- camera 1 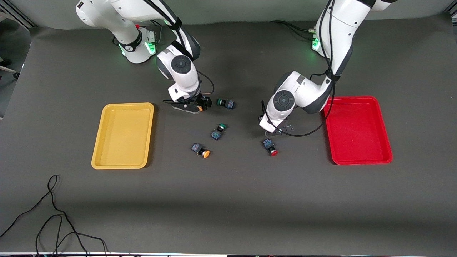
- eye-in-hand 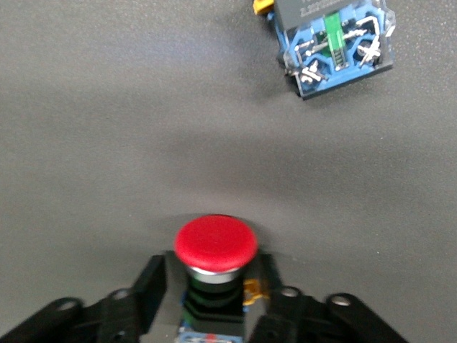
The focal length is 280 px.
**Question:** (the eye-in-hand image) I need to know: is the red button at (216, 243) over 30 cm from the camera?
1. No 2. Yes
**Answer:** 1

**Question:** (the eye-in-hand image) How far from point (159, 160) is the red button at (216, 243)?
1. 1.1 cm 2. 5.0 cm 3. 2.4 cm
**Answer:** 2

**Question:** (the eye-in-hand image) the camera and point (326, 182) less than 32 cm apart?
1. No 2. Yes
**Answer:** 2

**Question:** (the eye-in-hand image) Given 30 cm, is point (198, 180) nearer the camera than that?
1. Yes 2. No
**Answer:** 1

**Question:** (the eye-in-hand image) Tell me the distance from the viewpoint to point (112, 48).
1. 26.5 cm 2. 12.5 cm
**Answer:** 2

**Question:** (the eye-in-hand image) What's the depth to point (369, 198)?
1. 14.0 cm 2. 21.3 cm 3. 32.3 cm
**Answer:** 1

